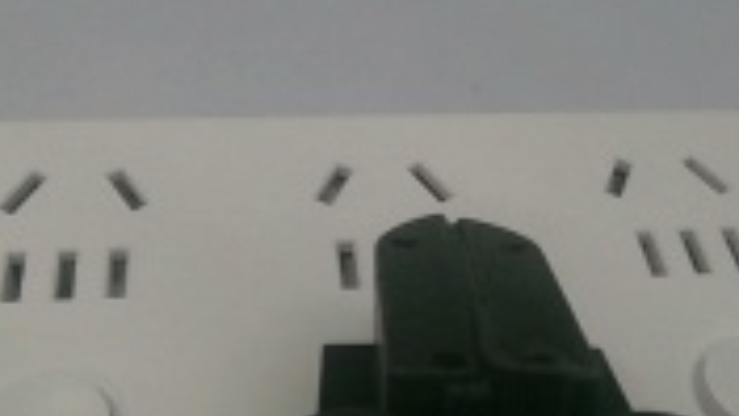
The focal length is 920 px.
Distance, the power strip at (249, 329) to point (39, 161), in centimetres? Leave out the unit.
4.1
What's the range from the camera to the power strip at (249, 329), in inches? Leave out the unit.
4.4
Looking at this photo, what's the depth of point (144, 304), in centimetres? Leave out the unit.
11.3
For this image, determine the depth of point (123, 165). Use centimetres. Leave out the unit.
12.9
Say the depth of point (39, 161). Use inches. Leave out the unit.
5.0
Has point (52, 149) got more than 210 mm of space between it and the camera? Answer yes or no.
No.
